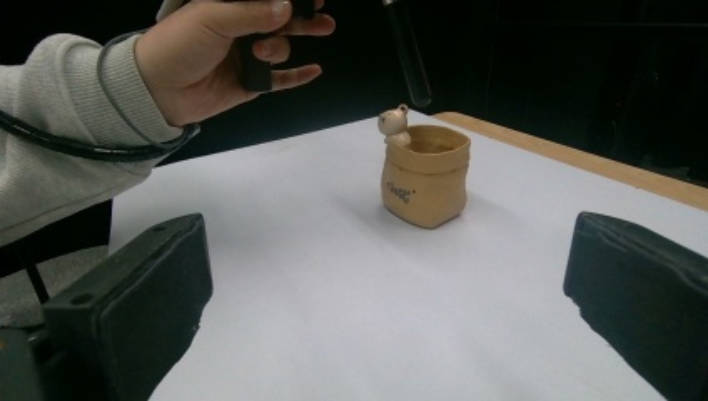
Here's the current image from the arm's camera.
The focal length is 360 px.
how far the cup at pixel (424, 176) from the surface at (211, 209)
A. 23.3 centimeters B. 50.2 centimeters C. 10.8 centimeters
A
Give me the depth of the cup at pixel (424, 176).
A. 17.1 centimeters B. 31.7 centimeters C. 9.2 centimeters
B
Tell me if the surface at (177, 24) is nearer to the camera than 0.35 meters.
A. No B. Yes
B
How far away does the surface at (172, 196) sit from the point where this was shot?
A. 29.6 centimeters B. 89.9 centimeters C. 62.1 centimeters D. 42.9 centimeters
D
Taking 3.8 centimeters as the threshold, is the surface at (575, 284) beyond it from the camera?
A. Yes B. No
A
